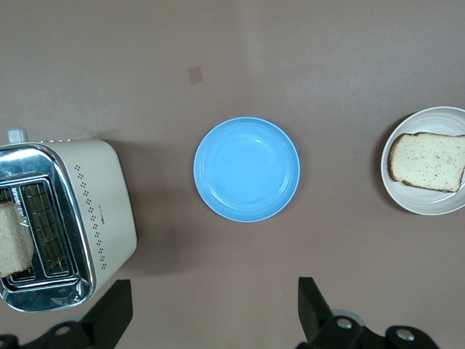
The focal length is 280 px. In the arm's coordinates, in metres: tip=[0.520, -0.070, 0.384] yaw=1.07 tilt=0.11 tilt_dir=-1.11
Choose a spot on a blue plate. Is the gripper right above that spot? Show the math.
Blue plate: pixel (245, 161)
Going straight down, the gripper lands at: (242, 173)
Offset right in the picture ≈ 0.007 m
Offset up in the picture ≈ 0.023 m
Picture right, in the arm's axes = (cos(yaw), sin(yaw)) = (cos(1.07), sin(1.07)) = (0.480, 0.877)
Picture up, in the arm's axes = (-sin(yaw), cos(yaw)) = (-0.877, 0.480)
Move = offset right × picture right + offset up × picture up = 0.007 × (0.480, 0.877) + 0.023 × (-0.877, 0.480) = (-0.017, 0.017) m
New position = tip + move = (0.520, -0.070) + (-0.017, 0.017) = (0.503, -0.053) m
Length of the move = √((-0.017)² + 0.017²) = 0.024 m
Lined up (within 0.02 m)? 0.024 ≥ 0.02, so no
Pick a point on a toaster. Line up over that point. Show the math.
Toaster: pixel (65, 185)
Going straight down, the gripper lands at: (242, 173)
Offset right in the picture ≈ -0.237 m
Offset up in the picture ≈ 0.015 m (measured in the arm's xy plane; from this camera angle, the point appears below the landing spot)
Picture right, in the arm's axes = (cos(yaw), sin(yaw)) = (cos(1.07), sin(1.07)) = (0.480, 0.877)
Picture up, in the arm's axes = (-sin(yaw), cos(yaw)) = (-0.877, 0.480)
Move = offset right × picture right + offset up × picture up = -0.237 × (0.480, 0.877) + 0.015 × (-0.877, 0.480) = (-0.127, -0.201) m
New position = tip + move = (0.520, -0.070) + (-0.127, -0.201) = (0.393, -0.271) m
Length of the move = √((-0.127)² + (-0.201)²) = 0.238 m
Lined up to begin with (within 0.02 m)? 0.238 ≥ 0.02, so no
